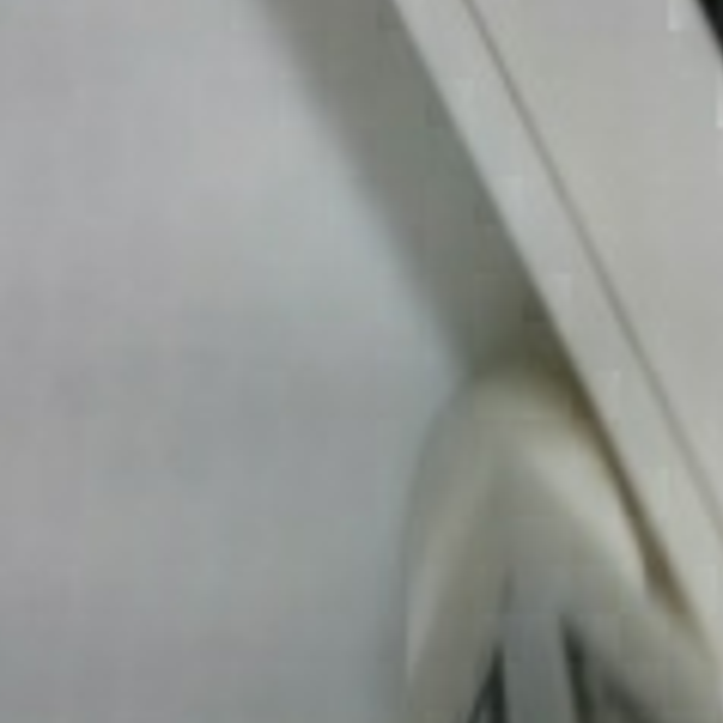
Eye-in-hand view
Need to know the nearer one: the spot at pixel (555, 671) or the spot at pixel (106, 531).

The spot at pixel (555, 671).

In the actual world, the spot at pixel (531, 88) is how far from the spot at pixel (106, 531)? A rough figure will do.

0.08 m.

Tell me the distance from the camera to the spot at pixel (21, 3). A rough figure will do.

0.15 m.

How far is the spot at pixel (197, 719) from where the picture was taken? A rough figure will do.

0.16 m.

